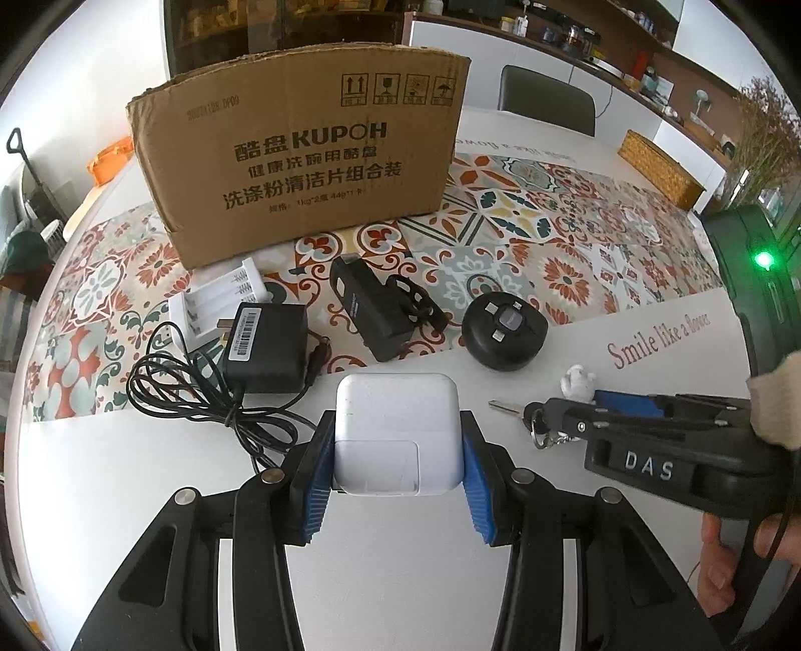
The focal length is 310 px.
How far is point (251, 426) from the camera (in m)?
0.143
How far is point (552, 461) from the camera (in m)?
0.162
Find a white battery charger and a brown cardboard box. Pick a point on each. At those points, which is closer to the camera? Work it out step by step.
White battery charger: at (399, 425), depth ≈ 10.0 cm
Brown cardboard box: at (260, 150), depth ≈ 15.7 cm
Depths: 10.0 < 15.7
Answer: white battery charger
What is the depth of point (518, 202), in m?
0.310
